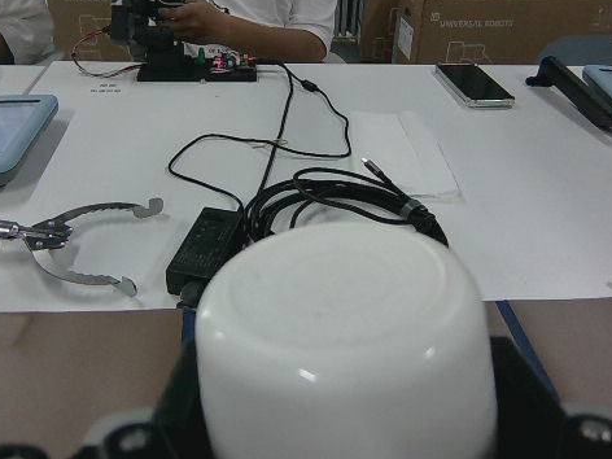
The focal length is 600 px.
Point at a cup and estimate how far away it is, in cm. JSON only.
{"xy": [342, 331], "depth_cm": 10.6}
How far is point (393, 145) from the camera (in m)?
0.83
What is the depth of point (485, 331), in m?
0.12
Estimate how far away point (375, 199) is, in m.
0.70
